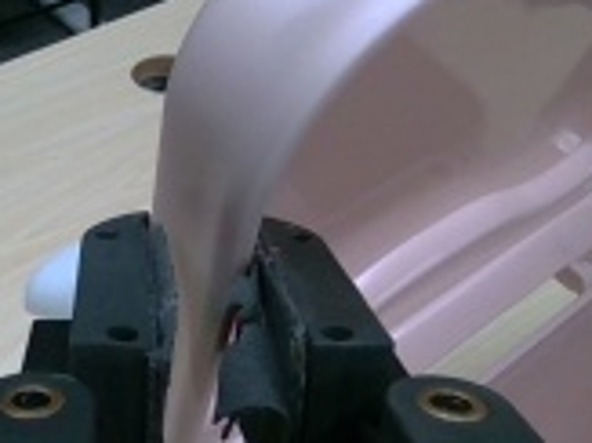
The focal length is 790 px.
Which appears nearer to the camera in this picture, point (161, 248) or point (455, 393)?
point (455, 393)

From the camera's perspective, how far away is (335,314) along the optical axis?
8.4 cm

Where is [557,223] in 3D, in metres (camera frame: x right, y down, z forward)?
(0.084, 0.001, 0.284)

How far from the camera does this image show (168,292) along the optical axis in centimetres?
9.0

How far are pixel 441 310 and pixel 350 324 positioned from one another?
0.593 feet

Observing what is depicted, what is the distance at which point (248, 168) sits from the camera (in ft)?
0.299

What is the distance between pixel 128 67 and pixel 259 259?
0.502m

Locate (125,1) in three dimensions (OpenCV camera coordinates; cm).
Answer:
(-42.9, -55.2, 194.8)

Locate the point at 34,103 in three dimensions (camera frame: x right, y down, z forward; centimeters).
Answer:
(-18.1, -8.3, 52.7)

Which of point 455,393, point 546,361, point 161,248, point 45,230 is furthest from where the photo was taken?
point 45,230

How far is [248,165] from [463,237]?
0.541ft

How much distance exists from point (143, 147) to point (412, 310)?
300 millimetres

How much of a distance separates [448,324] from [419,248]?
3.7cm

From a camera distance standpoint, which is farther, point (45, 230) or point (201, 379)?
point (45, 230)

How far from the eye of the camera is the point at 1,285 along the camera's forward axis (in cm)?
40.7

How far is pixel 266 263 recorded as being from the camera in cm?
9.6

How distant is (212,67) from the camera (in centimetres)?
9.4

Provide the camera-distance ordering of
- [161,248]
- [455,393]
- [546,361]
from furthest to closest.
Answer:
1. [546,361]
2. [161,248]
3. [455,393]

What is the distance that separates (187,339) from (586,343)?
0.750 ft

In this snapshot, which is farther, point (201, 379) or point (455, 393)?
point (201, 379)

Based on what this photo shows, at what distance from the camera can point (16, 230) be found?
436 mm

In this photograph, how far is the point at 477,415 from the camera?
2.89 inches

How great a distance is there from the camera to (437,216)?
24.0cm
